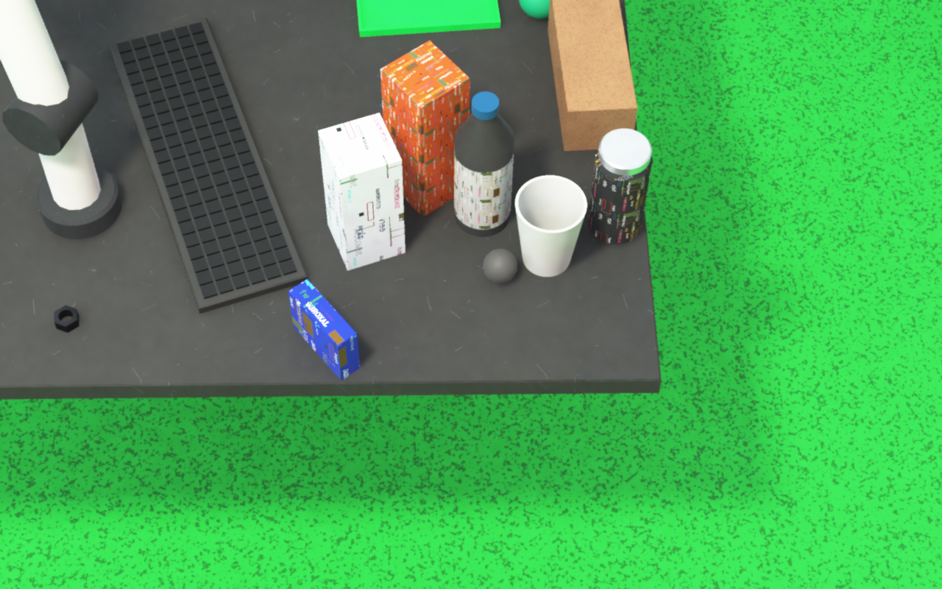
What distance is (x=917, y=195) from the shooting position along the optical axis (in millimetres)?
2851

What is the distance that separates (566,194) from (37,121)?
59.2 cm

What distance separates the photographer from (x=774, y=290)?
8.975 feet

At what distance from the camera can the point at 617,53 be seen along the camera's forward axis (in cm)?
201.0

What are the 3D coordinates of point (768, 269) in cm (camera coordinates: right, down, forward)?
(50.1, -4.1, 275.9)

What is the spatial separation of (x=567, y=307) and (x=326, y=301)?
0.284m

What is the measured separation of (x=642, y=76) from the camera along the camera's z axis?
2997 millimetres

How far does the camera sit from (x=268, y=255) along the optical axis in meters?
1.906

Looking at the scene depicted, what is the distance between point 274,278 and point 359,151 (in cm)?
20.1

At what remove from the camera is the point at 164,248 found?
76.04 inches

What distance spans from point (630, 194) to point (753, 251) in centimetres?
97.3

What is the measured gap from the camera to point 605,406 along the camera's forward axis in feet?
8.553

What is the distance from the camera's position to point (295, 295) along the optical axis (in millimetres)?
1808

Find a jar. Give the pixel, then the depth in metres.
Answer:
[620, 186], 1.844 metres

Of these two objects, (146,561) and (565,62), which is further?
(146,561)

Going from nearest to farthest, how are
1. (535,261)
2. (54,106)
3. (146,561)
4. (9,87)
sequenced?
(54,106) < (535,261) < (9,87) < (146,561)

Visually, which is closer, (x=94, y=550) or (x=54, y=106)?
(x=54, y=106)

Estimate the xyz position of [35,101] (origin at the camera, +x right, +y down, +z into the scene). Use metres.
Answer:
(-0.468, -0.207, 1.761)
